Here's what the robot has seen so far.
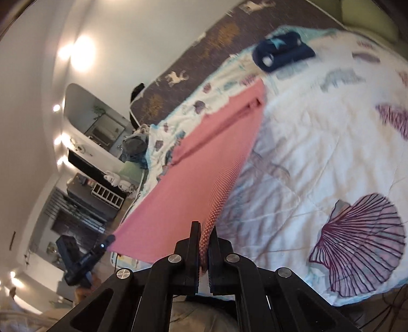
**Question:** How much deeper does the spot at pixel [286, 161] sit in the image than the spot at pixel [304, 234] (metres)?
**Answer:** The spot at pixel [286, 161] is farther by 0.078 meters.

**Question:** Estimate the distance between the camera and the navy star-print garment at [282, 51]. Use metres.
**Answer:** Depth: 0.401 meters.

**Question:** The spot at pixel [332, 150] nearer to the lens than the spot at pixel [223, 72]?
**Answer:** yep

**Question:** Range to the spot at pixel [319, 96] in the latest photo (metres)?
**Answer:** 0.228 meters.

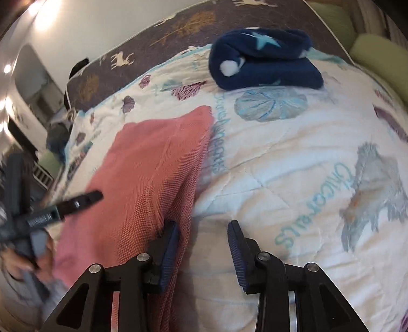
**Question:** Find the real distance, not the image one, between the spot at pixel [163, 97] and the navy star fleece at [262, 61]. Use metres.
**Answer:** ~0.245 meters

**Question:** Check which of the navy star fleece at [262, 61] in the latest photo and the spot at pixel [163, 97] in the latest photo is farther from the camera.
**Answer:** It would be the spot at pixel [163, 97] in the latest photo.

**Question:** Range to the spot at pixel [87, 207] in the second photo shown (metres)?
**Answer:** I'd say 0.154 meters.

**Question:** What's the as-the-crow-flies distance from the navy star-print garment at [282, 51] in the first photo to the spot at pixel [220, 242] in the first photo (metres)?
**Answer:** 0.576 meters or so.

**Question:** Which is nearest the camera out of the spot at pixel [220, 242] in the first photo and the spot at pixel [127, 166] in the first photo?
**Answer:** The spot at pixel [220, 242] in the first photo, I think.

